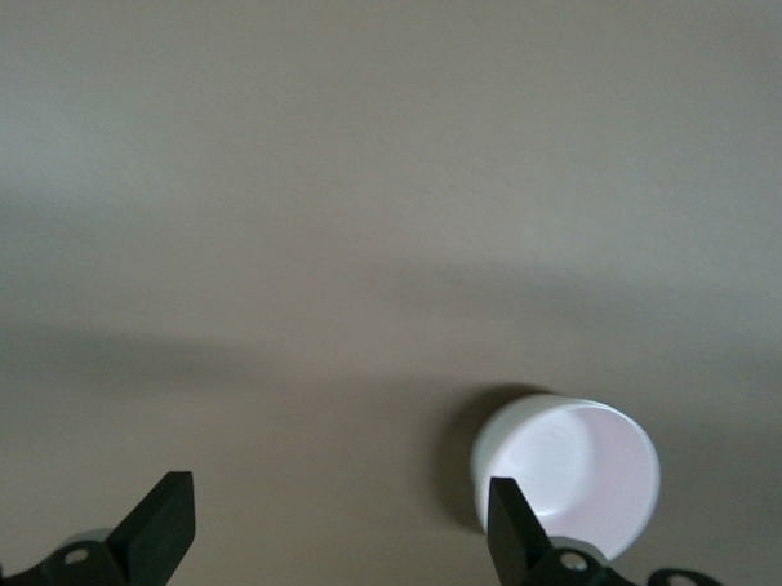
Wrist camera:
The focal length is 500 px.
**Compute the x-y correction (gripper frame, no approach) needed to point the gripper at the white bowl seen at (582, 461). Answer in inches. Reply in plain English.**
Move 6.4 inches right and 2.4 inches down.

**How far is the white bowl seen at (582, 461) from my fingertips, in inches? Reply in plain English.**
About 10.2 inches.

